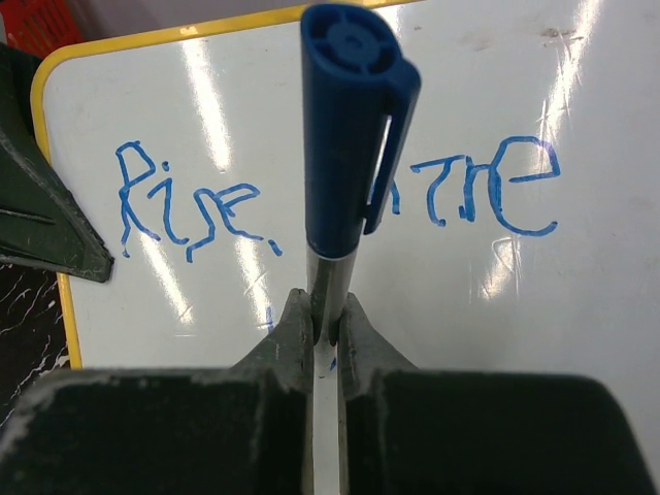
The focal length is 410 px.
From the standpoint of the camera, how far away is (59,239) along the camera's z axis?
0.20 meters

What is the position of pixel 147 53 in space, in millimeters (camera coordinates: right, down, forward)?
(-87, -93, 186)

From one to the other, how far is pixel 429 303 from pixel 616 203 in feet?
0.28

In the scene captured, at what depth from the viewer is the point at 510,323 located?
6.76 inches

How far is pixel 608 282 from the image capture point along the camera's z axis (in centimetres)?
16.4

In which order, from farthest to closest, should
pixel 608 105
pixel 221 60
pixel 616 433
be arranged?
pixel 221 60
pixel 608 105
pixel 616 433

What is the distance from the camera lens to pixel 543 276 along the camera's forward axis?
16.8cm

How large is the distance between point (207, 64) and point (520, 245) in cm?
16.0

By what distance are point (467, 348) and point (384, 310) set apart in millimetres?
39

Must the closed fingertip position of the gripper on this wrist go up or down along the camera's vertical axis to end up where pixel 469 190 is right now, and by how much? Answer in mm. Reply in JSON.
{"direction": "up", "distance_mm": 45}

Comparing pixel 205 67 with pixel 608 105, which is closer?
pixel 608 105

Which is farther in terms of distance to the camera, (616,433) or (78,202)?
(78,202)

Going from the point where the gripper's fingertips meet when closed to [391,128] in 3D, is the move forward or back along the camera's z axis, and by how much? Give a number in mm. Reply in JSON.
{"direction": "back", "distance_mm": 99}

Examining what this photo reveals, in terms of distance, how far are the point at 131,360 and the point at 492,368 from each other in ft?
0.57

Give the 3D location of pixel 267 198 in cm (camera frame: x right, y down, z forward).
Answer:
(-3.0, -2.4, 18.6)

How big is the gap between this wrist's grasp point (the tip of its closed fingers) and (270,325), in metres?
0.05

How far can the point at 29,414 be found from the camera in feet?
0.11

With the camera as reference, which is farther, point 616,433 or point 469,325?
point 469,325

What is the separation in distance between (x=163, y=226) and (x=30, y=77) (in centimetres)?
10.6

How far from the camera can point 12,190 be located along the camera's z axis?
0.19 m

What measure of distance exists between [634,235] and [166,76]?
21.4 cm

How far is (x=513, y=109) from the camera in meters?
0.17

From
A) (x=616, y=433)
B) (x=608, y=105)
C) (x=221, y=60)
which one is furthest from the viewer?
(x=221, y=60)

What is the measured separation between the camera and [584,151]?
0.16 metres

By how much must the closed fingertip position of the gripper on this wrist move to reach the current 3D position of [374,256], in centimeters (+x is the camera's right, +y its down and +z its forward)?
(2.0, -1.7, 3.1)

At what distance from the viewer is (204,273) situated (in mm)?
194

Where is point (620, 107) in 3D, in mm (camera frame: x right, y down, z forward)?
(113, -57, 158)
